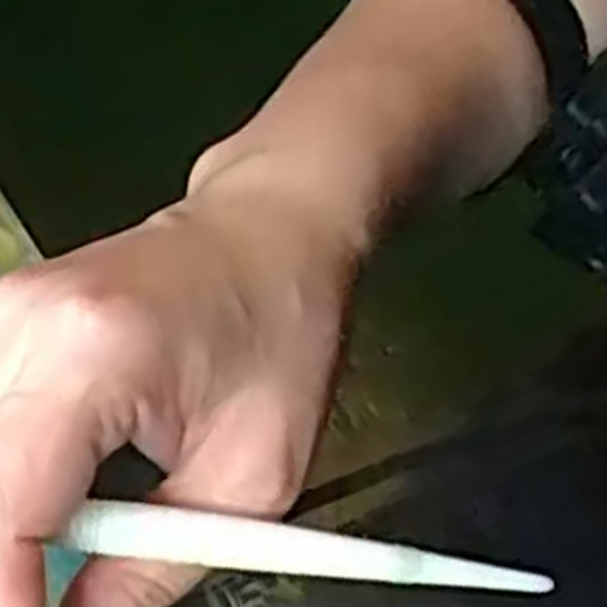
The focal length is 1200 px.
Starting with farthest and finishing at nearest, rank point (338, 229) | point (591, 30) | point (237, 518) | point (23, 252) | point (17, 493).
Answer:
point (591, 30)
point (23, 252)
point (338, 229)
point (237, 518)
point (17, 493)

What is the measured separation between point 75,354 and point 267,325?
0.044m

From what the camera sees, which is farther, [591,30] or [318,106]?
[591,30]

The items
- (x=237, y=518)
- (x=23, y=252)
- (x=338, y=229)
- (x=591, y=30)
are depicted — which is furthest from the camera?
(x=591, y=30)

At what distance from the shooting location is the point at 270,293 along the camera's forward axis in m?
0.247

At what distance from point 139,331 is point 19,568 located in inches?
1.85

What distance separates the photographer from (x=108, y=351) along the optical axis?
21.6 cm

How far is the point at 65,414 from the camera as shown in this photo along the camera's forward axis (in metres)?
0.210

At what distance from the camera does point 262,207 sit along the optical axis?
0.268 metres

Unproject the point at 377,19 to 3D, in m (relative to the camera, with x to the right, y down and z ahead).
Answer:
(0.020, -0.078, 0.333)

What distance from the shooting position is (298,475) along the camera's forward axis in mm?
244

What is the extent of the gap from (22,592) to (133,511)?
2.8 cm

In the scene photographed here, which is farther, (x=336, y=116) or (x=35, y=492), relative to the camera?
(x=336, y=116)

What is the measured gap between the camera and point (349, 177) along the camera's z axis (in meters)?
0.278

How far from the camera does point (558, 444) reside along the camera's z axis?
1.425 feet

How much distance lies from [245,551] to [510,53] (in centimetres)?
17.0

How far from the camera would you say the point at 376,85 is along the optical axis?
30.2cm

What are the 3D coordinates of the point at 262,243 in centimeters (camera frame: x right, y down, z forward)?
(-0.9, -1.3, 25.7)

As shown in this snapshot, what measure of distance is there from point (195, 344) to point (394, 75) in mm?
111

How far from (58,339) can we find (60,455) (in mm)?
22

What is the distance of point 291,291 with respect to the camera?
251mm

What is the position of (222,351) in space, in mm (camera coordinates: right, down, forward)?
(-16, 9, 232)
